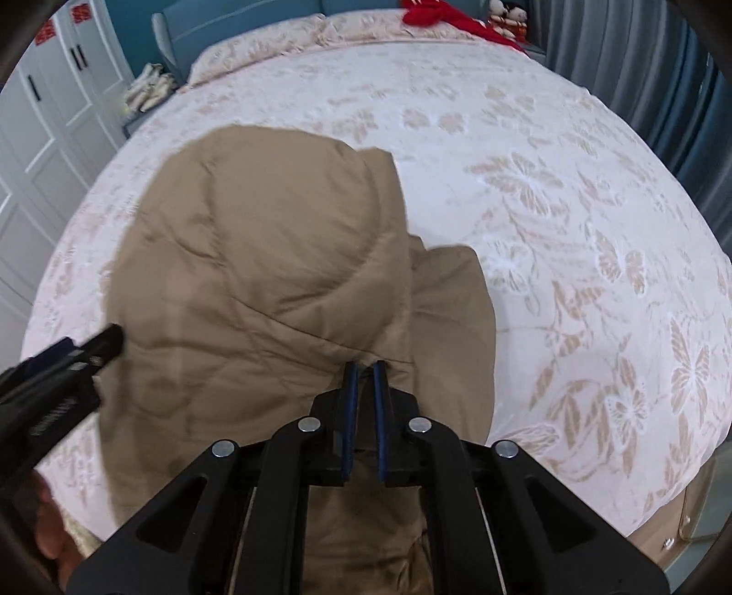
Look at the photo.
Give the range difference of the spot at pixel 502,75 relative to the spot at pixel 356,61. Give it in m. Approximately -0.098 m.
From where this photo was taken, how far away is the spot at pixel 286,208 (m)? 0.112 m from the camera.
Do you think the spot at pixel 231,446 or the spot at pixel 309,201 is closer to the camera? The spot at pixel 231,446 is in front.
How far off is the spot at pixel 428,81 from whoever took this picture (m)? It's about 0.509 m away.
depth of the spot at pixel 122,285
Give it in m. Approximately 0.118 m.
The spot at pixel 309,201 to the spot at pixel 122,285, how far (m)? Roughly 0.122 m.
